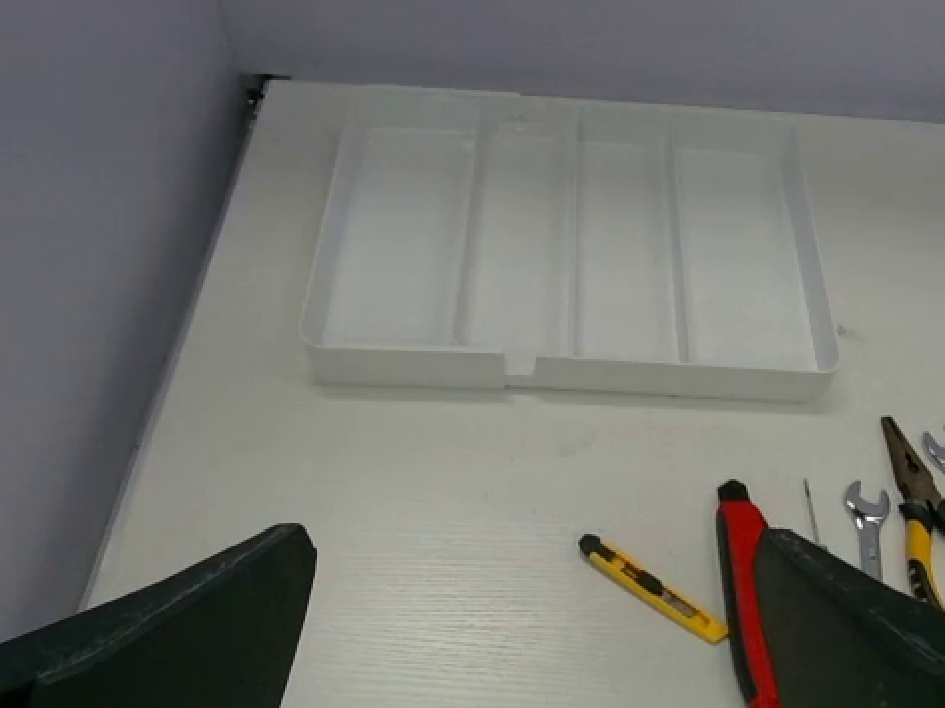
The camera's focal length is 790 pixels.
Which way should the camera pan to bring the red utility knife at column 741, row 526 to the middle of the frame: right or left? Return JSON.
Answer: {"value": "right"}
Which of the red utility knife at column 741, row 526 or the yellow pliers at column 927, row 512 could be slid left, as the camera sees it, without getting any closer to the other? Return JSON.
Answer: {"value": "the red utility knife"}
